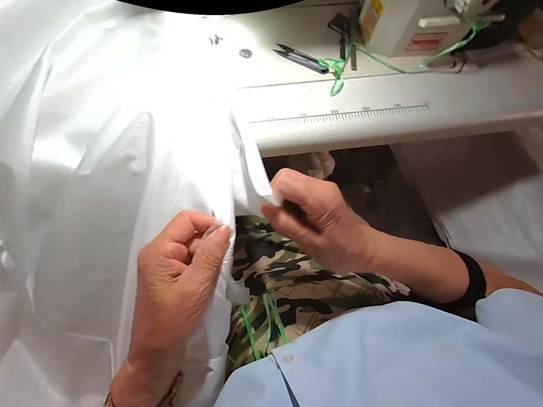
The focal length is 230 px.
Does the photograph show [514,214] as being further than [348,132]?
Yes

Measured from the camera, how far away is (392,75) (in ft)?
1.193

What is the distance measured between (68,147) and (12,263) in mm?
163

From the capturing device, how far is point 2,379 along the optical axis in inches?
12.47

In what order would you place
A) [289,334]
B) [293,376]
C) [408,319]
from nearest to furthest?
1. [293,376]
2. [408,319]
3. [289,334]

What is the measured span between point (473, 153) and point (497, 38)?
240 millimetres

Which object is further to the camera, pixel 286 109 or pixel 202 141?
pixel 286 109

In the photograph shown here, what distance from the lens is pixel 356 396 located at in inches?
6.39

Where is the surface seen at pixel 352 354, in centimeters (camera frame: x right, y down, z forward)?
(6.8, 12.7, 19.2)

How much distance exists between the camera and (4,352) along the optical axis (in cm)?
34.5

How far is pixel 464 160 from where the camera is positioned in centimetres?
56.1

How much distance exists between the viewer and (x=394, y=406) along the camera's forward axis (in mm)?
153

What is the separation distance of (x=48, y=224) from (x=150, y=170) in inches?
6.25

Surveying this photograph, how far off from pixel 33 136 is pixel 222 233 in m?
0.269

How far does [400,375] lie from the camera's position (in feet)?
0.558

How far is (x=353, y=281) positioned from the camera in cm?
34.5

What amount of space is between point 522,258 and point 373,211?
439 mm

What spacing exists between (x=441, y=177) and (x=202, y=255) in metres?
0.669

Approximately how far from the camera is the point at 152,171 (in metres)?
0.268

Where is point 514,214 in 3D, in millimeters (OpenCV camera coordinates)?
(503, 23, 471)

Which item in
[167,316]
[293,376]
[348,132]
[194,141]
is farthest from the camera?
[348,132]

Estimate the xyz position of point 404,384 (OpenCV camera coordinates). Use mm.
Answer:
(96, 130, 164)

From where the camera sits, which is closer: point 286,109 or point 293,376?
point 293,376
